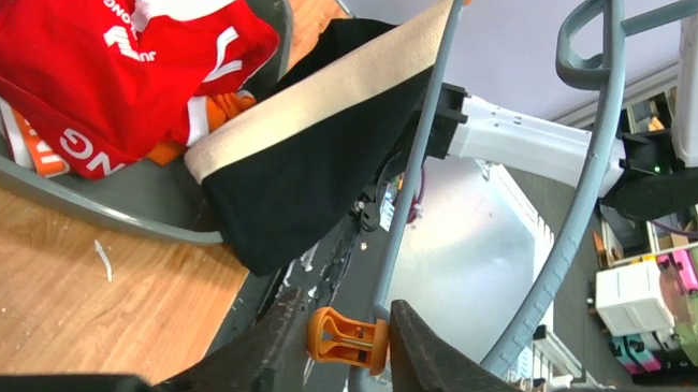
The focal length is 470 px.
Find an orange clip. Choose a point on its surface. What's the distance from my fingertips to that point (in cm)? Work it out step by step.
Where the fingertips would meet: pixel (348, 302), depth: about 14.9 cm
Orange clip: pixel (337, 335), depth: about 13.2 cm
Ahead = object depth - fingertip depth = 13.2 - 14.9 = -1.7 cm
Right of the fingertips: about -0.3 cm
Down from the fingertips: about 0.7 cm
Distance = sqrt(ahead^2 + right^2 + down^2) = sqrt((-1.7)^2 + (-0.3)^2 + 0.7^2) = 1.9 cm
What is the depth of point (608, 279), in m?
3.759
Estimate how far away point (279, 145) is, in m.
0.380
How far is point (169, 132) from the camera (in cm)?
38.0
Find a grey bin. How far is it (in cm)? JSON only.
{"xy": [49, 186], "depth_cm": 28.6}
